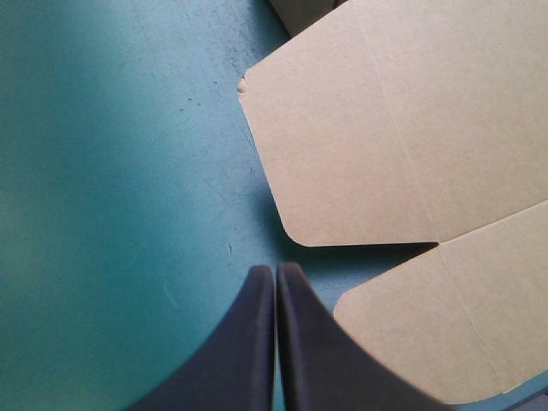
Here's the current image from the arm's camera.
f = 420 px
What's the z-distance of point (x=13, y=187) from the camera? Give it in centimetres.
34.5 cm.

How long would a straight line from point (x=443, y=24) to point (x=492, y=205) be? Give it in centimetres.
11.5 cm.

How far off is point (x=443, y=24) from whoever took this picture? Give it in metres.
0.265 m.

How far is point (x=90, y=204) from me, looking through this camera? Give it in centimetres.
34.0 cm.

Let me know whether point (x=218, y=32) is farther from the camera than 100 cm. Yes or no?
No.

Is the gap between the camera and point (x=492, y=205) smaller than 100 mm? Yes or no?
No.

